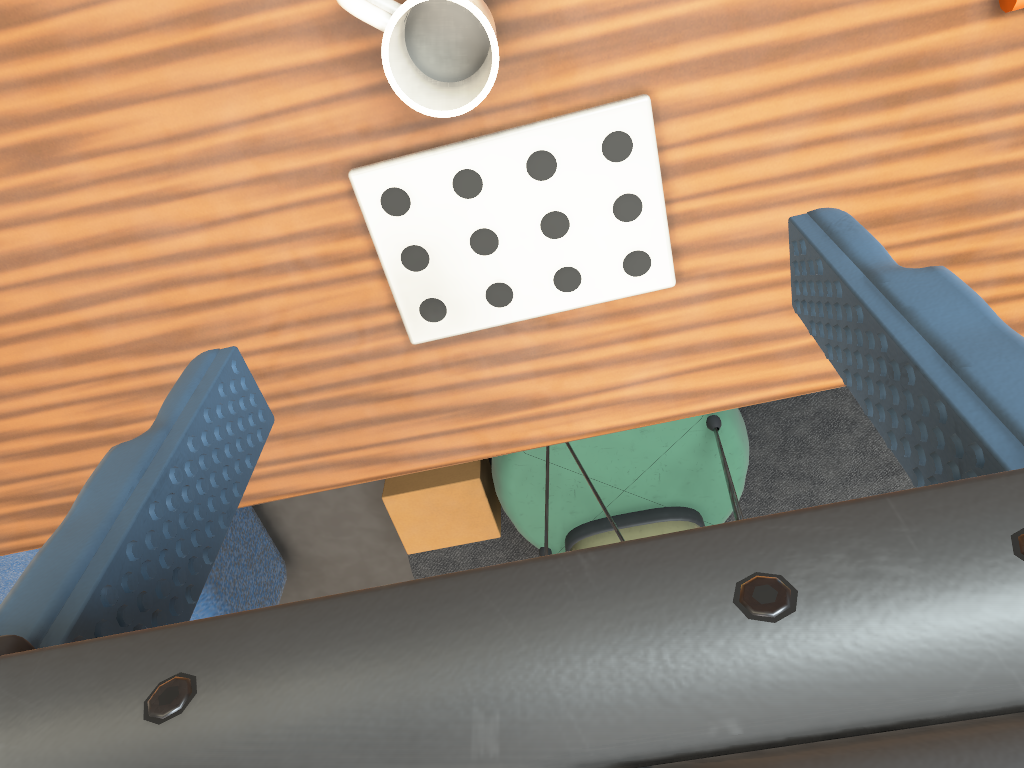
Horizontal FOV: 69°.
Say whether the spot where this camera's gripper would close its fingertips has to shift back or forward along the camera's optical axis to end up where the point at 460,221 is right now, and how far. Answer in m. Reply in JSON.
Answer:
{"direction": "forward", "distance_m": 0.404}

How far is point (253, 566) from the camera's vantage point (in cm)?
169.0

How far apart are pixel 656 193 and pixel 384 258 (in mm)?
209

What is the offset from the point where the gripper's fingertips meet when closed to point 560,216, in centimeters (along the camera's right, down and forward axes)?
(3.6, -11.2, 40.2)

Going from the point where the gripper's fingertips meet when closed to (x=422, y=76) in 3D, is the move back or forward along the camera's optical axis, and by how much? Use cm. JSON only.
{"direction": "forward", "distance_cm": 34.3}

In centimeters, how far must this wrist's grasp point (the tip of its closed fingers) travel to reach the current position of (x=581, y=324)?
47.0

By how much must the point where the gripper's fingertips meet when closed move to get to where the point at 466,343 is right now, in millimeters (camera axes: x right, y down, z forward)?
(-38, -22, 474)

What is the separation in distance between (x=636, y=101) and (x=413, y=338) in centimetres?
24.9

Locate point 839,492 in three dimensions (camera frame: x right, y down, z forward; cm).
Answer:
(78.2, 25.9, 178.8)

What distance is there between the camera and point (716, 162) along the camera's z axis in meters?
0.54

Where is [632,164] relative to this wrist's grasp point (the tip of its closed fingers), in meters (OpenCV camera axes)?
(0.086, -0.145, 0.382)

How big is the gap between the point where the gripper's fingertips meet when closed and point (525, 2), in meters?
0.41

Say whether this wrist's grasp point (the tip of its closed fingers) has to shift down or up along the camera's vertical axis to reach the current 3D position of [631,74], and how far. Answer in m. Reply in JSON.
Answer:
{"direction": "up", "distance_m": 0.199}

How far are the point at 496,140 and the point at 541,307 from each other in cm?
13.6

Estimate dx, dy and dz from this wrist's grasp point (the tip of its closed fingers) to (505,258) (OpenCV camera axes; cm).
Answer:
(-0.5, -8.4, 42.1)

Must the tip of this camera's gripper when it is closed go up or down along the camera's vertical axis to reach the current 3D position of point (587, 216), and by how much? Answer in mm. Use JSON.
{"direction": "up", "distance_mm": 112}

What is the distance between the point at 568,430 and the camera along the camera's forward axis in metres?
0.68

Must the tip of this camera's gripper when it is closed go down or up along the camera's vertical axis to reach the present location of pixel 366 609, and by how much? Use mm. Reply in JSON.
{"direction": "down", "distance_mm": 32}

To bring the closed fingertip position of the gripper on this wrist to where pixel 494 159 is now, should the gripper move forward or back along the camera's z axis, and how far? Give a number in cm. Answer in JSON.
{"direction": "forward", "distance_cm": 37.9}

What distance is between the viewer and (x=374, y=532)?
1849 millimetres
